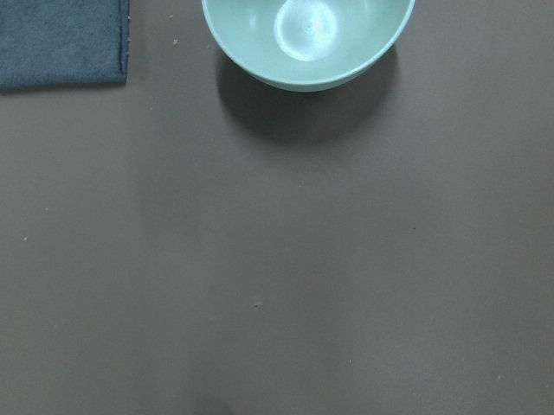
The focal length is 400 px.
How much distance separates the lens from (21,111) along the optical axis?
12.65 inches

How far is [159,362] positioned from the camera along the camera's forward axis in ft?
0.96

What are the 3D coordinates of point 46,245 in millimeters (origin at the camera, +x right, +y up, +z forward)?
(-180, -30, 310)

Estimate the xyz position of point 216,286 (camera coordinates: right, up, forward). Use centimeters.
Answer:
(-4.5, -5.9, 29.4)

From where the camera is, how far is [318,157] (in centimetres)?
29.4

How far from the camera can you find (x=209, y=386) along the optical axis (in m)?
0.29

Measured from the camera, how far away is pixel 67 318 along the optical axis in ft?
1.00

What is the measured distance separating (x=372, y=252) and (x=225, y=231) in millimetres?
108

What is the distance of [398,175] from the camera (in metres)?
0.29

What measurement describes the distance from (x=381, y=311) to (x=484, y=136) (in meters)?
0.14

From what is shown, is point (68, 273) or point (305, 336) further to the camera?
point (68, 273)

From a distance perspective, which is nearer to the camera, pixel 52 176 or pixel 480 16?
pixel 480 16

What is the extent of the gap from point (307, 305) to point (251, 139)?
0.13 metres

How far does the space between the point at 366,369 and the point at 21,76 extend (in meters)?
0.34

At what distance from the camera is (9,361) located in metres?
0.31

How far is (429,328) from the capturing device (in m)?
0.28

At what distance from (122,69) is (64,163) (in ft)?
0.28

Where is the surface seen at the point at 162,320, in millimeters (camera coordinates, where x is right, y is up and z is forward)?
(-86, -85, 297)

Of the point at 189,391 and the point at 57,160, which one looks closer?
the point at 189,391

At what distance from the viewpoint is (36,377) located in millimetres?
303

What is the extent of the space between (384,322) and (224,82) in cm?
21.3
